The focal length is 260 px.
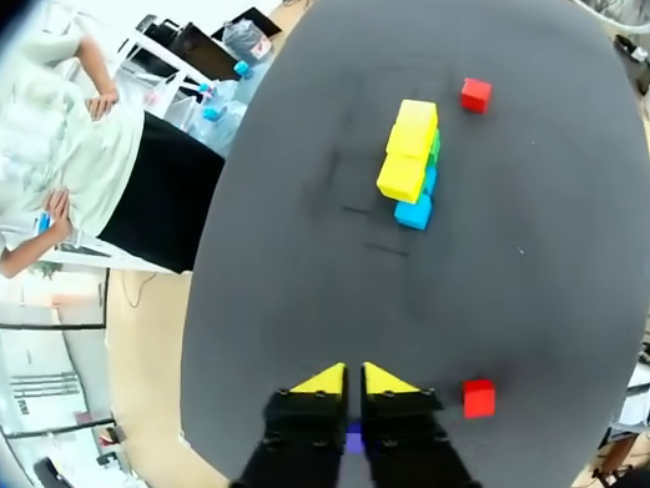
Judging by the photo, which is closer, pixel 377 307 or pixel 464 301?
pixel 464 301

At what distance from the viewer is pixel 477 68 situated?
26.4 cm

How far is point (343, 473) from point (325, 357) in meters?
0.178

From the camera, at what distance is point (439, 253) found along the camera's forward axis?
0.844 feet

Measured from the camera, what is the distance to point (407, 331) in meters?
0.258

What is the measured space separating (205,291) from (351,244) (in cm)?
26.1

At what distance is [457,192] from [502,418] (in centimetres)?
26.2

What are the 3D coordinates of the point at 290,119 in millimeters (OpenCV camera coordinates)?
(-59, -198, 381)

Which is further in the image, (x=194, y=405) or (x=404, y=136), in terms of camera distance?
(x=194, y=405)

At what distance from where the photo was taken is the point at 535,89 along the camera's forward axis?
0.223 meters

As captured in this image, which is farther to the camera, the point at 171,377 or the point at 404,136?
the point at 171,377

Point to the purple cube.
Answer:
[353, 438]

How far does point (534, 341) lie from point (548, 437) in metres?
0.135

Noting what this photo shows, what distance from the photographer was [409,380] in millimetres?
247

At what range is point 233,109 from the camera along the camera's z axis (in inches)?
41.16

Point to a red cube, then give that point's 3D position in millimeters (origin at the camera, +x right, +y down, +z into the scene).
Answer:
[478, 396], at (144, 144, 188)

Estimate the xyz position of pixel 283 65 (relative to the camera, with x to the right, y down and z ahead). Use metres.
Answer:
(-0.089, -0.348, 0.423)

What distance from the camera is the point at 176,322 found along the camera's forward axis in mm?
1562

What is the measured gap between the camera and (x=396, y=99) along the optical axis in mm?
309
